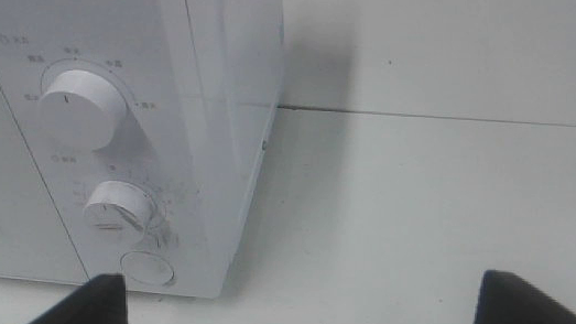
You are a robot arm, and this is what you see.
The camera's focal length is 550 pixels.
Prompt: Would shoving the microwave at (117, 50) leftward bring it closer to the middle of the picture? Return JSON.
Response: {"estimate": "no"}

Prompt: If this photo were rotated 180 degrees, would the round button at (83, 108) end up right of centre? Return JSON.
Response: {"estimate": "yes"}

